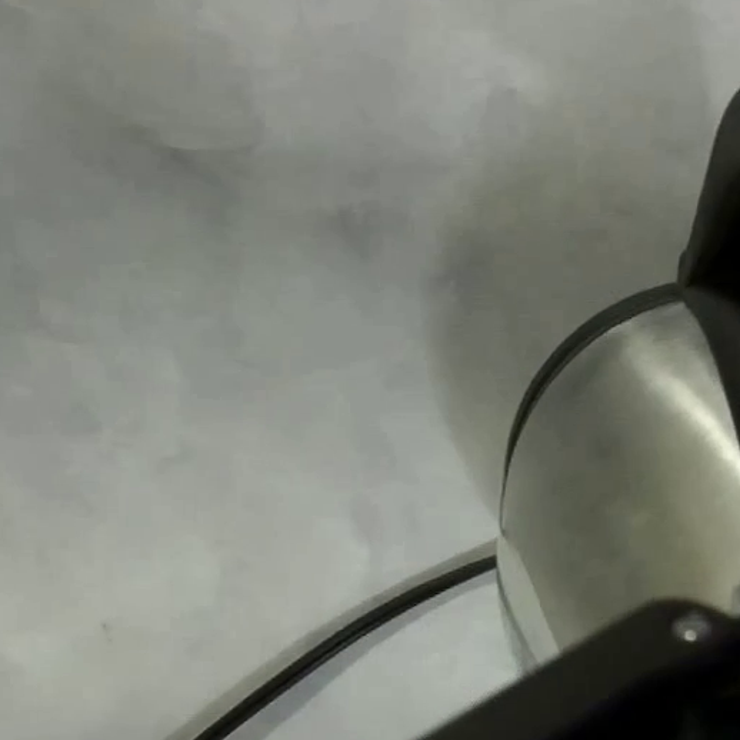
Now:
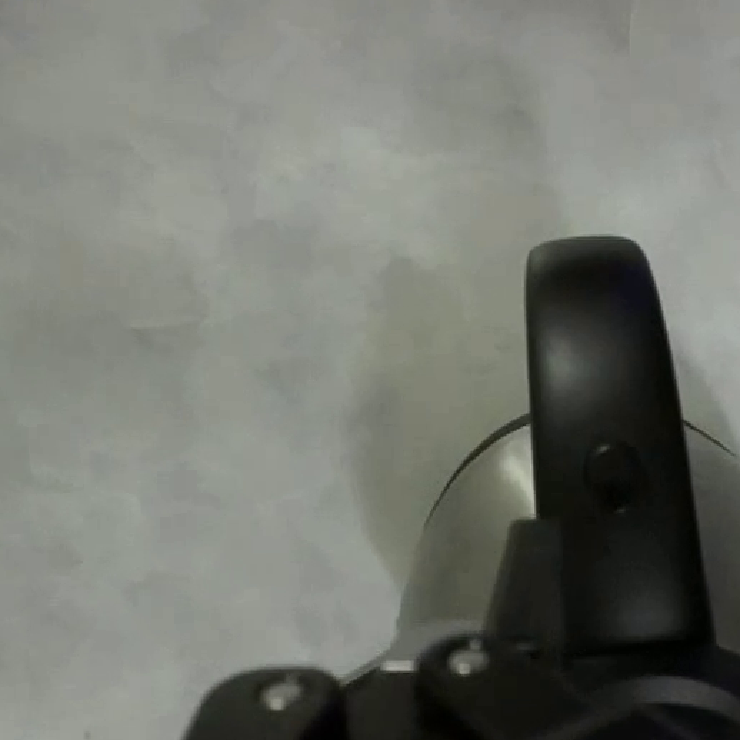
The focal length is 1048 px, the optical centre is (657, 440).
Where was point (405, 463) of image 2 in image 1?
[491, 340]
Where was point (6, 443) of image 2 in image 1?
[12, 279]
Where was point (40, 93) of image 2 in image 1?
out of view
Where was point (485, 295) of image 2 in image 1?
[602, 142]
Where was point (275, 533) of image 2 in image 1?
[332, 411]
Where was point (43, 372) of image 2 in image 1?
[59, 194]
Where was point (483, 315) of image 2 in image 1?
[598, 167]
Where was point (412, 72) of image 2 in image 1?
out of view
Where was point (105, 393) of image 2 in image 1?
[134, 227]
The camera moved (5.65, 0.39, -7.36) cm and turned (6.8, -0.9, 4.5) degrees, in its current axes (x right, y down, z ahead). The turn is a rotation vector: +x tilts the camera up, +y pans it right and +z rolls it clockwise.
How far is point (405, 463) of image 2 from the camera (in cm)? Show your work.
Match in image 1: (491, 340)
Lens distortion: small
Without the rotation = (491, 340) rotated by (-6.8, 0.9, -4.5) degrees = (506, 477)
Parallax in x = 506 - 405 = 101 px
Pixels from centre = 506 - 657 = -151 px
Depth = (focal length * move right - pixels from centre * move ahead) / parallax = (1048 * 5.65 - (-151) * (-7.36)) / 101 = (5921.2 - 1111.36) / 101 = 4809.84 / 101 = 47.6 cm
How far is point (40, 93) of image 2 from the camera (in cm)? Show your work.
Match in image 1: out of view, so can't triangulate
Estimated depth ~ 44.0 cm
